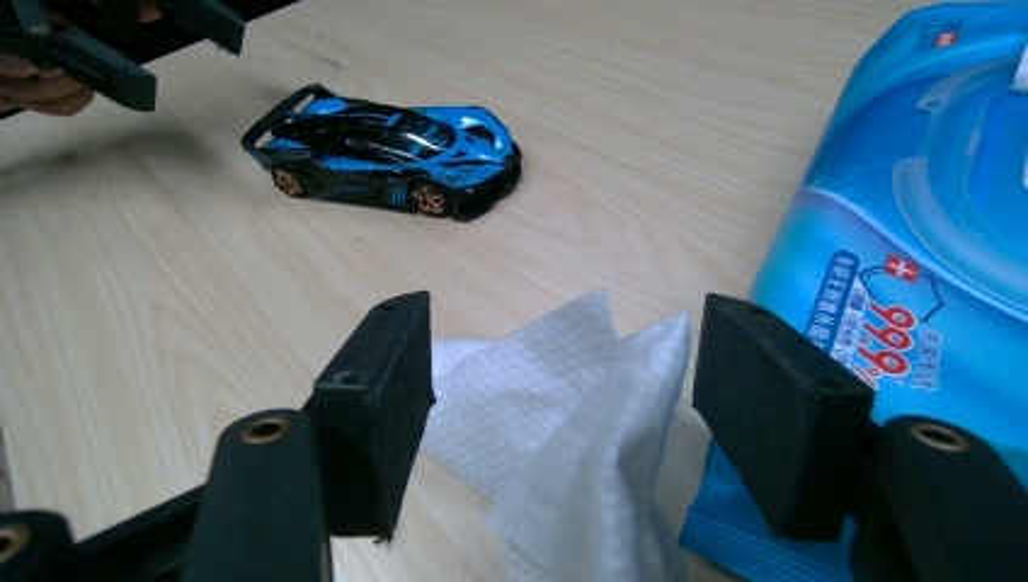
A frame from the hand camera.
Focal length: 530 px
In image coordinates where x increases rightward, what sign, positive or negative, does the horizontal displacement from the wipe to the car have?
Negative
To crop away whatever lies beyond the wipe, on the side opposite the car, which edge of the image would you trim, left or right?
Right
